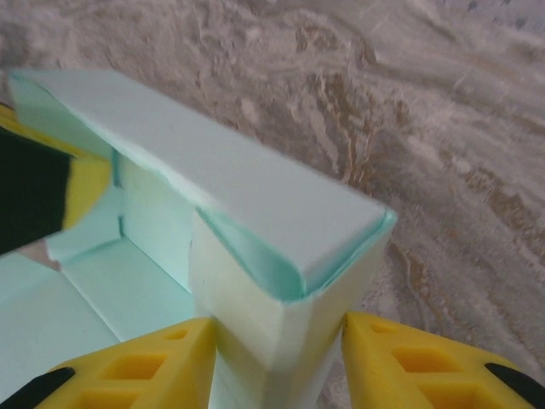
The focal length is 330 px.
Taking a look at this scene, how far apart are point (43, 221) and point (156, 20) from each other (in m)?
0.323

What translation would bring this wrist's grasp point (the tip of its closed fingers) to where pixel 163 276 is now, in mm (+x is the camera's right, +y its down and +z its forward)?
(-63, 5, 93)

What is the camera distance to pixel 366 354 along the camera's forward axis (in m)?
0.071

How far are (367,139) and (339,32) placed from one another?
144 mm

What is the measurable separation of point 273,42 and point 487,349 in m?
0.329

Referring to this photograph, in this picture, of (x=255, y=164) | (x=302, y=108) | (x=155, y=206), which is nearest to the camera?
(x=255, y=164)

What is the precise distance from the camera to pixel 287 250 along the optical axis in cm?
6.9

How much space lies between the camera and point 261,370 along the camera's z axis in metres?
0.079

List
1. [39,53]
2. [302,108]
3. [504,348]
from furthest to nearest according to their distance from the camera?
[39,53], [302,108], [504,348]

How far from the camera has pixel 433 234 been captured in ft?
0.801

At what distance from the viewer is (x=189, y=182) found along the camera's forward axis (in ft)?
0.273

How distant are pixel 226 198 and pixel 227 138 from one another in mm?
32

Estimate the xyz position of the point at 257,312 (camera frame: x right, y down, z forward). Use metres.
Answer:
(-0.004, 0.024, 0.073)

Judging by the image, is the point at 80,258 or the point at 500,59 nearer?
the point at 80,258

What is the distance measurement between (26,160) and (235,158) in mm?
90

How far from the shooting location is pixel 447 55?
0.331m

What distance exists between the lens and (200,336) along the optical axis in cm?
8.0

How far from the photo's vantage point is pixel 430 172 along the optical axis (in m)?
0.269

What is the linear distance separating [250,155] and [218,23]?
1.098ft

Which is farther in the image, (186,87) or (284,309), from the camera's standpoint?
(186,87)

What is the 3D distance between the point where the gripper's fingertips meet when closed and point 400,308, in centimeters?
15.7

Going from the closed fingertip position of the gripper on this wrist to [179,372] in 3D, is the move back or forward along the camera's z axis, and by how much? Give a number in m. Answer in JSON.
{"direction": "back", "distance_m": 0.029}

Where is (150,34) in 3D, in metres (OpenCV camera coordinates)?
(-0.137, -0.189, 0.366)

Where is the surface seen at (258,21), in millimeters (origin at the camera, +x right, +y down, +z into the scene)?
(-17, -203, 367)

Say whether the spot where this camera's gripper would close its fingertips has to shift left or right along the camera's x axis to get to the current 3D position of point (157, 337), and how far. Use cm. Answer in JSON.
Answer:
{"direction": "left", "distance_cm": 2.8}

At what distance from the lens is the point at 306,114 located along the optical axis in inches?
11.91

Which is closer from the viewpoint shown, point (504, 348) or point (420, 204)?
point (504, 348)
